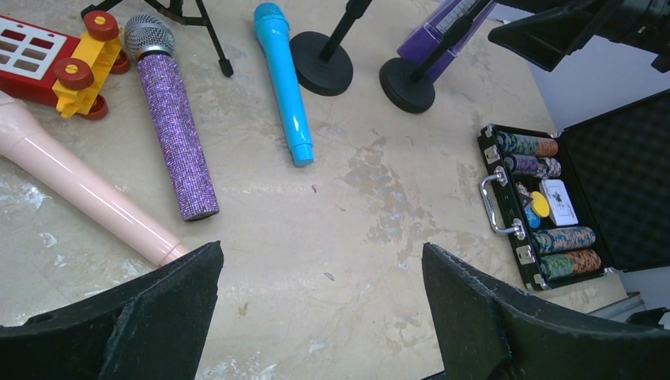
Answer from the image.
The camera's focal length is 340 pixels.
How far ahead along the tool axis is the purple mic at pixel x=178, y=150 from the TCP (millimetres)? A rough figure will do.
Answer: About 181 millimetres along the axis.
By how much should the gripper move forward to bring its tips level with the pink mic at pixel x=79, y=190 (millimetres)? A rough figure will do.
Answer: Roughly 118 millimetres.
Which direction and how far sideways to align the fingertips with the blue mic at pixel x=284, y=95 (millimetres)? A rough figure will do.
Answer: 63 millimetres left, more or less.
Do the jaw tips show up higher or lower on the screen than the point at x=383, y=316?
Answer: The jaw tips are higher in the 2D image.
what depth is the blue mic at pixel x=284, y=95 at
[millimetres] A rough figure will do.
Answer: Roughly 439 millimetres from the viewpoint.
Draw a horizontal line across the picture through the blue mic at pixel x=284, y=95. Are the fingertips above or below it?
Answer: The fingertips appear below the blue mic at pixel x=284, y=95 in the picture.
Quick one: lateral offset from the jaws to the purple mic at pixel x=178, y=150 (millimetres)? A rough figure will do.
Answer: Maybe 156 millimetres left.
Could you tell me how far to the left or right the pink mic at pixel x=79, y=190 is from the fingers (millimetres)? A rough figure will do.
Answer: Probably 221 millimetres left.
